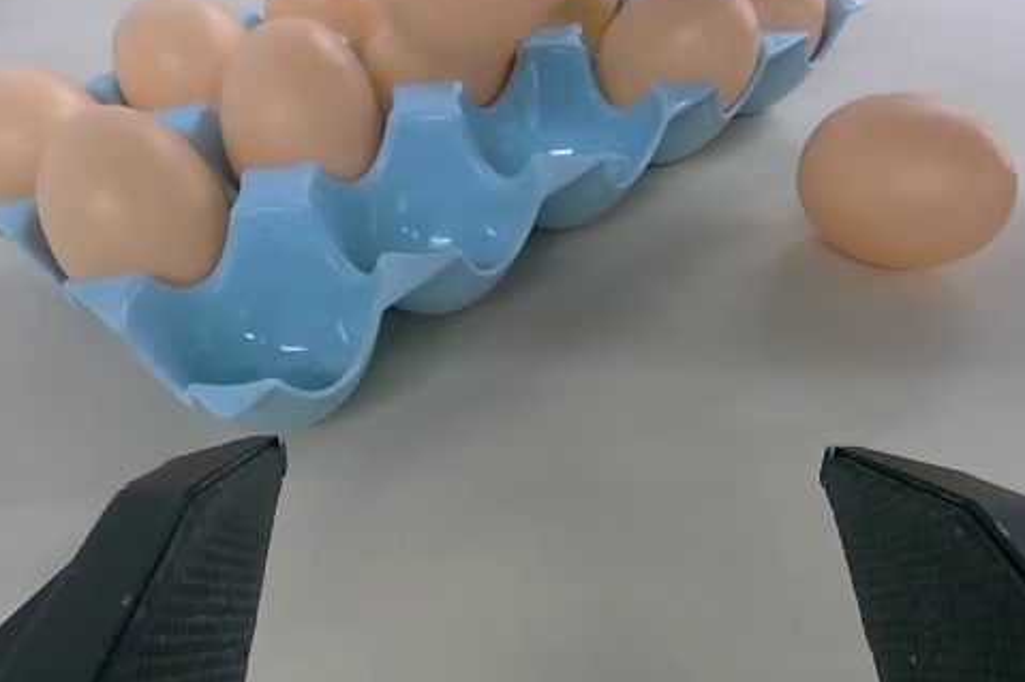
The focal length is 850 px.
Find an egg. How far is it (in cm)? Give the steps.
Position in the image: (908, 182)
Edges: (907, 95), (907, 268)
Span in the image = 268 - 95 = 173 px
Physical span: about 3.7 cm
Distance from the camera = focal length * physical span / span in the image = 850 * 3.7 / 173 = 18.2 cm
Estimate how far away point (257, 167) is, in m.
0.184
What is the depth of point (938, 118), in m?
0.176
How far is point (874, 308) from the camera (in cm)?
19.0
